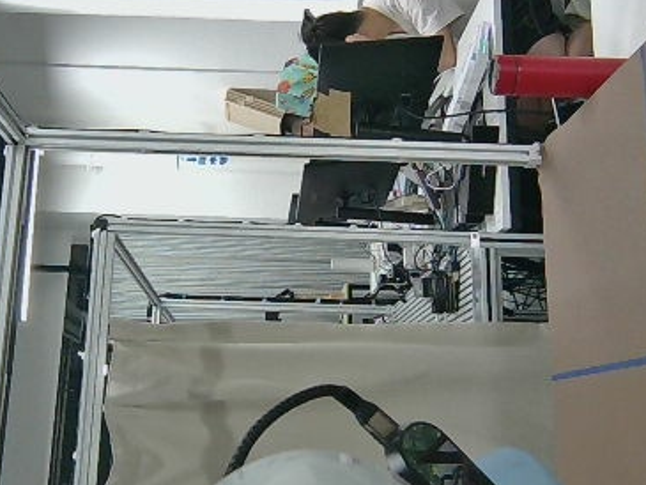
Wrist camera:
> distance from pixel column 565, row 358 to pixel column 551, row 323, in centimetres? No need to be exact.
8 cm
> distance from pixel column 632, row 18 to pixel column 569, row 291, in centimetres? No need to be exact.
45 cm
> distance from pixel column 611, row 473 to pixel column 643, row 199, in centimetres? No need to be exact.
38 cm
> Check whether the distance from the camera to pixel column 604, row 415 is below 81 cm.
nope
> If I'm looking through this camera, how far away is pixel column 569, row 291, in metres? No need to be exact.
1.32 m
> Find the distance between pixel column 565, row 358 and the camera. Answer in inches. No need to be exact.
52 in
